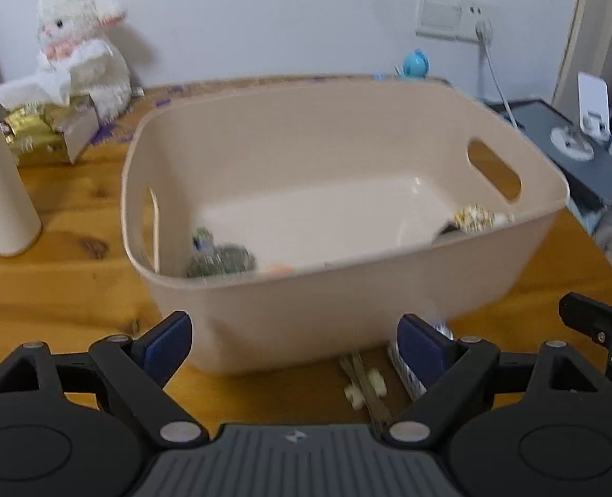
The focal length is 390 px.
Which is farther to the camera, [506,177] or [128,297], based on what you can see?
[506,177]

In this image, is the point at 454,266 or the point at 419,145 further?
the point at 419,145

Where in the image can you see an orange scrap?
[277, 270]

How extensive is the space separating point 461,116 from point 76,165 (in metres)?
0.464

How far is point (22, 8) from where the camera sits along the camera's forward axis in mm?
440

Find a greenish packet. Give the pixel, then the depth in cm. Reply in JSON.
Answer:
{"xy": [220, 260], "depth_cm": 30.4}

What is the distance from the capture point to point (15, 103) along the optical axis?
0.405 m

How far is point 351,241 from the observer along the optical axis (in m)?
0.353

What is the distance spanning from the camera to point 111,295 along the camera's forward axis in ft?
0.997

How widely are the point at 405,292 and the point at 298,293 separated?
0.068 meters

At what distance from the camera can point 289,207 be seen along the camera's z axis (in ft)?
1.257

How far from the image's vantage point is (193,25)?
55.2 cm

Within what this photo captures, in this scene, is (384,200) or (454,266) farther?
(384,200)

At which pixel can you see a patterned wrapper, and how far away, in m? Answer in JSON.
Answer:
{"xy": [473, 217], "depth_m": 0.337}

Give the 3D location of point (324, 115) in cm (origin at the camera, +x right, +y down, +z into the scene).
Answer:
(1.8, -12.3, 34.8)

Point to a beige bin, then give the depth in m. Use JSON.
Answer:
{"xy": [337, 301], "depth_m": 0.201}

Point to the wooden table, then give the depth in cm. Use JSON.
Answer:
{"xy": [49, 296], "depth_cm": 29.7}

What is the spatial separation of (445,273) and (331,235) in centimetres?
15.7

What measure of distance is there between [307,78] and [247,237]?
0.407 meters

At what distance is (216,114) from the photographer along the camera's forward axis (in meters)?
0.315

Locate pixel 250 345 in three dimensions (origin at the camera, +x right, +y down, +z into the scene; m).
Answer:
(-0.032, 0.056, 0.220)

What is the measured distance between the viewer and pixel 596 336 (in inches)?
5.64
